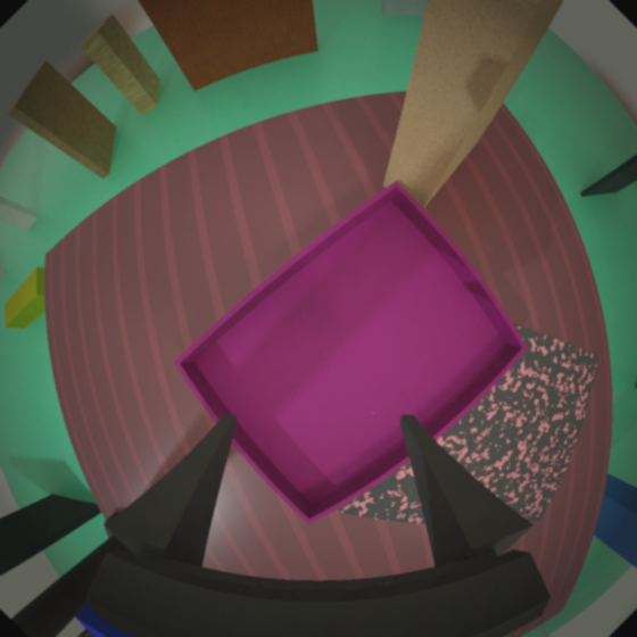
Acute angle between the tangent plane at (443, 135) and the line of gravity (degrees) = 0°
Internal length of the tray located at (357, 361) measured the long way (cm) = 23.9 cm
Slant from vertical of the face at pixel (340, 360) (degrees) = 90°
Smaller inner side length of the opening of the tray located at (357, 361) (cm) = 17.7 cm
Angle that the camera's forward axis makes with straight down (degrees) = 6°
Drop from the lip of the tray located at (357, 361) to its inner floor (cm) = 2.5 cm
